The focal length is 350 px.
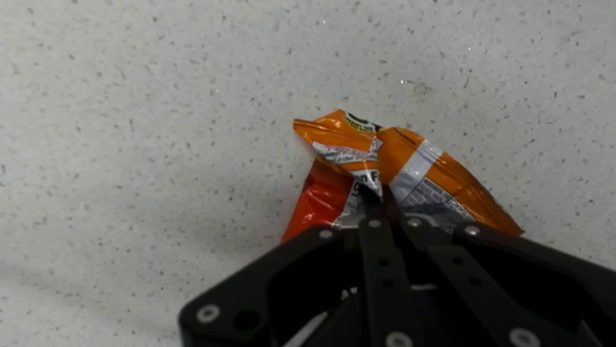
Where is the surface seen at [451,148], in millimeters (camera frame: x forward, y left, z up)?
(194, -78, 12)

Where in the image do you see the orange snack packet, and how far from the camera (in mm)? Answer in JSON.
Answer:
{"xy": [462, 185], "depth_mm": 161}

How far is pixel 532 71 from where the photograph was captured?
0.610 ft

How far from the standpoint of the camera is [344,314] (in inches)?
3.27

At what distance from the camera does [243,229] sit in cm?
19.9

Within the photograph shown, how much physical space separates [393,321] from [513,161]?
0.535ft

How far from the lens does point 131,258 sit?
0.655ft

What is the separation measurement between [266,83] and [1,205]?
0.155 m

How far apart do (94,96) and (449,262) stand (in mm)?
177

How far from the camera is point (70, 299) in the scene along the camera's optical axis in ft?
0.668

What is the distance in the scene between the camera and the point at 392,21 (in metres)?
0.175

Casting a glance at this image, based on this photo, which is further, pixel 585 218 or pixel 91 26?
pixel 585 218

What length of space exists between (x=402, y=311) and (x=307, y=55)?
0.443 feet

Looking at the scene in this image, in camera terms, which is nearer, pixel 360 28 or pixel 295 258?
pixel 295 258

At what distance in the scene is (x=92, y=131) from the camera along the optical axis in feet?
0.588

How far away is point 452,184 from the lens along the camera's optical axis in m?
0.161

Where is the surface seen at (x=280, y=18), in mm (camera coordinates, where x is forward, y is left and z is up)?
(171, 15, 74)

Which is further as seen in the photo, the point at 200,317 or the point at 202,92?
the point at 202,92
